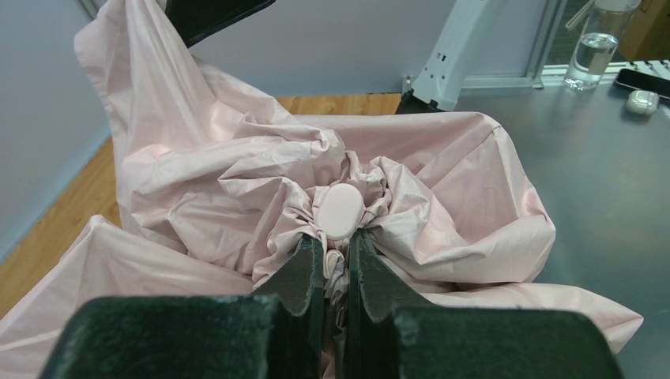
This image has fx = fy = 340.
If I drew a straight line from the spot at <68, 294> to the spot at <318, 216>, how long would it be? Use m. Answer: 0.113
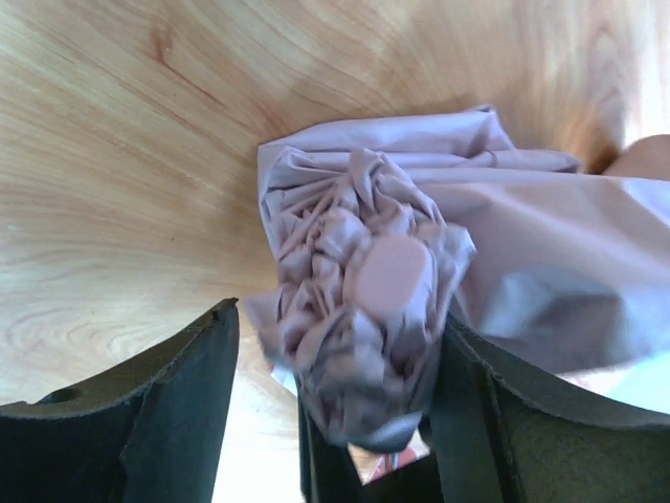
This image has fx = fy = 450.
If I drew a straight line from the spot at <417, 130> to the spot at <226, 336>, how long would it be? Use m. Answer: 0.095
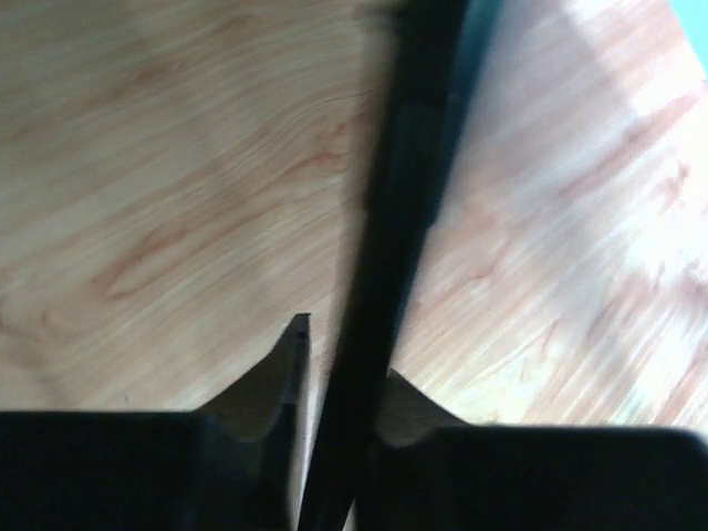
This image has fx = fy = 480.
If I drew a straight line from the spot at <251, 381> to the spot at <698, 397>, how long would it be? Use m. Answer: 0.440
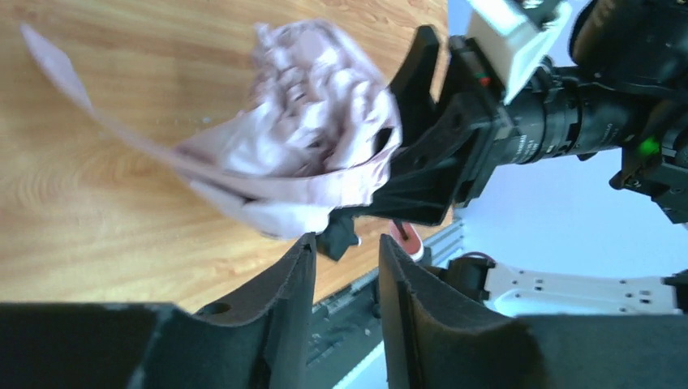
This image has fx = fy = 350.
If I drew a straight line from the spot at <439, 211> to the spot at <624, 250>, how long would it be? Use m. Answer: 0.633
